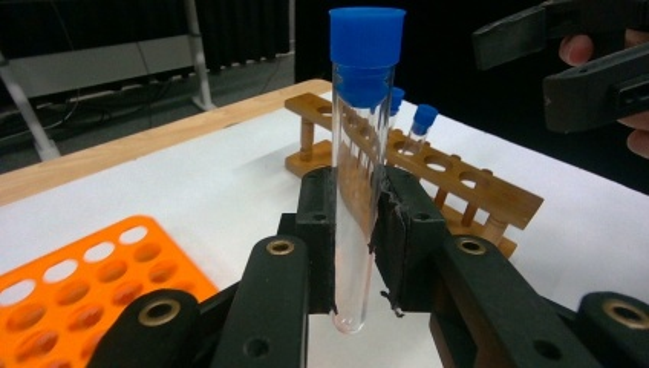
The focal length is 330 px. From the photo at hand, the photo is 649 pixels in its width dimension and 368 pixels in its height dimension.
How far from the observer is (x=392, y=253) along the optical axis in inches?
3.23

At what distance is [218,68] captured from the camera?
2.302 metres

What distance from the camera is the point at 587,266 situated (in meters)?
0.298

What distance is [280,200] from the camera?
0.346m

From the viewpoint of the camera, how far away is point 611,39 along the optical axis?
178 millimetres

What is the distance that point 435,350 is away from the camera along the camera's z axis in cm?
23.0

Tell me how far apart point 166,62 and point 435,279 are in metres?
1.877

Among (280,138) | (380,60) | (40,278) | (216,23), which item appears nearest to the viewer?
(380,60)

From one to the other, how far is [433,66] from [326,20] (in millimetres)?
557

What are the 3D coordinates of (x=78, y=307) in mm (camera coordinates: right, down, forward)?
(-140, 70, 188)

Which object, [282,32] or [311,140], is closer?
[311,140]

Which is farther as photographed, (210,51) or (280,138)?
(210,51)

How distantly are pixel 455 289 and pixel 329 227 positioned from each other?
1.14 inches

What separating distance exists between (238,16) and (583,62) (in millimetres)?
2408

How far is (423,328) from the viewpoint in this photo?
242mm

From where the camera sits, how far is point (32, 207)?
31.7 cm

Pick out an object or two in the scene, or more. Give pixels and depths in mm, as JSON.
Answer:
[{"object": "tube", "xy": [357, 177], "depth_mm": 76}]

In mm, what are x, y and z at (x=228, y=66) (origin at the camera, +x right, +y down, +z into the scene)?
(-680, -839, 2358)
